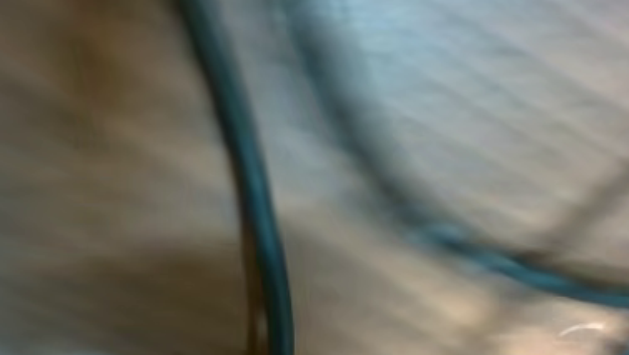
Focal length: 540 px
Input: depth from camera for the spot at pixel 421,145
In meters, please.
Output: I'd estimate 0.087 m.
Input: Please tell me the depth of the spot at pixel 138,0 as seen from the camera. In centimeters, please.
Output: 7.0 cm or so.
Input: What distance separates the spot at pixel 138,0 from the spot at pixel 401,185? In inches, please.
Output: Around 1.9 in, point to point.
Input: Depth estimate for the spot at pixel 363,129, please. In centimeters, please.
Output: 8.3 cm from the camera.
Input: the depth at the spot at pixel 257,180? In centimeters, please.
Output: 8.1 cm or so.
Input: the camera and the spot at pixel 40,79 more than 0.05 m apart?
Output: yep
